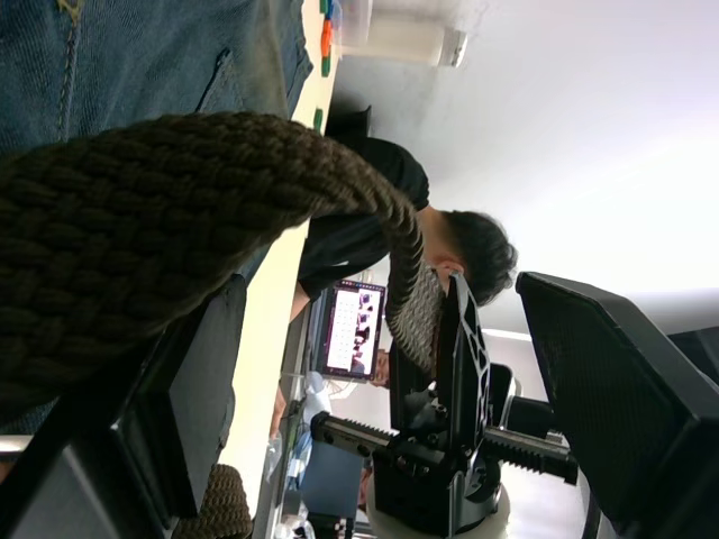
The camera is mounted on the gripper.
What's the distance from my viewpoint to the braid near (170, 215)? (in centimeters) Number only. 6.1
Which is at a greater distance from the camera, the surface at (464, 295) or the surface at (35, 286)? surface at (464, 295)
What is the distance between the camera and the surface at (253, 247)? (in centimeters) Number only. 6.4
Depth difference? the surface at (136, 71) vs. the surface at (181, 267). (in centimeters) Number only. 10.6
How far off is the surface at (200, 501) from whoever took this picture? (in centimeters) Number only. 7.2
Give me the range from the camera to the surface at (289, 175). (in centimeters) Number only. 6.5
